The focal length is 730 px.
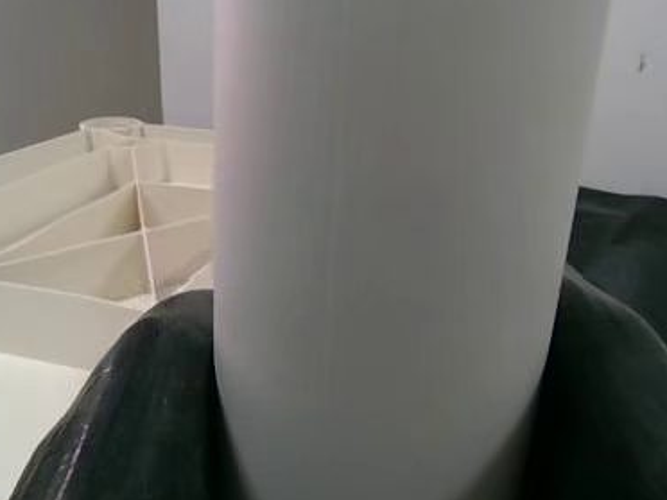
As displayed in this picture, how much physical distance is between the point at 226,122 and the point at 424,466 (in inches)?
1.39

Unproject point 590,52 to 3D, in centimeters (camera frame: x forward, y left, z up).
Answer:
(6.2, -2.2, 1.7)

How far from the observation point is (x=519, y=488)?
74 millimetres

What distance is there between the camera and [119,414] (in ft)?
0.199

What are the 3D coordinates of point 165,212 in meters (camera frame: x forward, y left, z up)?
(0.445, 0.104, 0.023)

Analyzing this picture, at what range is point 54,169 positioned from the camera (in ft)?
1.463

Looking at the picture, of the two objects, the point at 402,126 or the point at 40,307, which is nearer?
the point at 402,126

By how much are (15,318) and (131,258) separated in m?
0.071

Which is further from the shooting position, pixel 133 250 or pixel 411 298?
pixel 133 250

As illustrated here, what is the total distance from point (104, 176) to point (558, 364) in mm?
461

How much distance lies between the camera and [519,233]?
0.062 meters

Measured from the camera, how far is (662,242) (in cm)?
47.5

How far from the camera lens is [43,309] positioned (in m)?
0.283

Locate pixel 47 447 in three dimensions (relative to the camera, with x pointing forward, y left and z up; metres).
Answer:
(0.062, 0.025, -0.017)

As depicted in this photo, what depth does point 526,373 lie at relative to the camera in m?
0.067

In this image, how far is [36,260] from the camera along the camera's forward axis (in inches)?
12.18

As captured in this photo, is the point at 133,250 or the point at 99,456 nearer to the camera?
the point at 99,456

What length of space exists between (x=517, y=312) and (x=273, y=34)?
32mm

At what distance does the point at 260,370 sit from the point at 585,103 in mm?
37

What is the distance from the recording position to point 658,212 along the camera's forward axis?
0.541 meters
